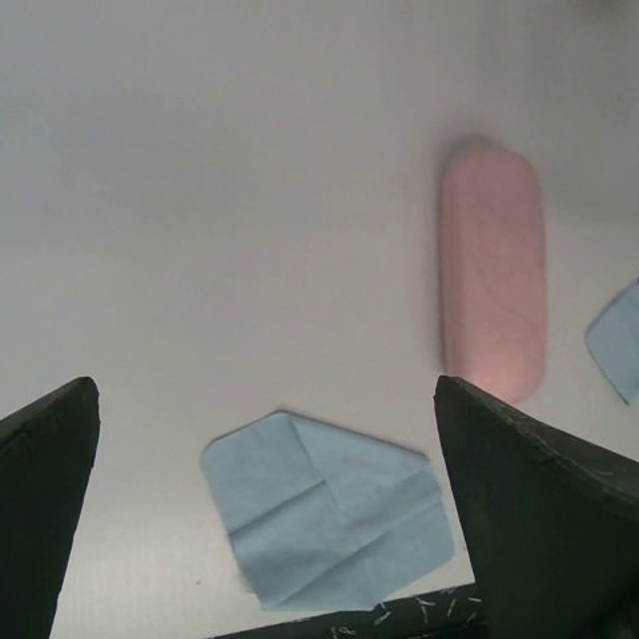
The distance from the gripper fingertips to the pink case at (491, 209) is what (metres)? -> ~0.249 m
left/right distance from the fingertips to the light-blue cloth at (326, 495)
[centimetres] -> right by 3.3 cm
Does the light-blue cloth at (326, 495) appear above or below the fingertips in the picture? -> below
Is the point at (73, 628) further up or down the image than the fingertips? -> down
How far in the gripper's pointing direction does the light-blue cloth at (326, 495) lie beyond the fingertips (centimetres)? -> ~5.4 cm
